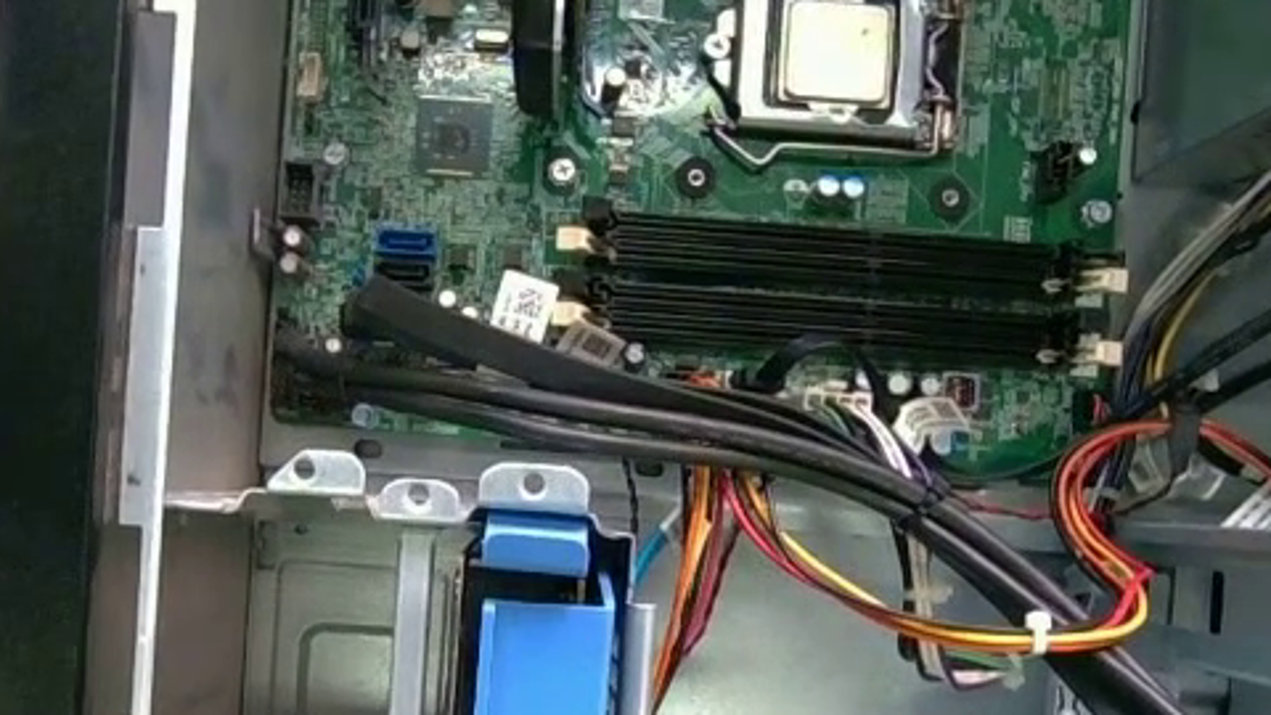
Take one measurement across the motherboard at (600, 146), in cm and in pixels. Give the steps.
Actual size ≈ 24.5 cm
Edge pixels: (286, 133), (1122, 170)
Size in pixels = √((1122 − 286)² + (170 − 133)²) = 837 px
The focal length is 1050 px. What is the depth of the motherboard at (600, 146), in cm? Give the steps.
Distance from the camera = focal length × actual size ÷ size in pixels = 1050 × 24.5 ÷ 837 = 30.7 cm
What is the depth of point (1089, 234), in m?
0.305
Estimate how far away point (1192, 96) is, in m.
0.289
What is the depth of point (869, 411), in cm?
27.7
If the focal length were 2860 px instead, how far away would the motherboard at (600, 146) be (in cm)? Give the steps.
Distance from the camera = focal length × actual size ÷ size in pixels = 2860 × 24.5 ÷ 837 = 83.7 cm
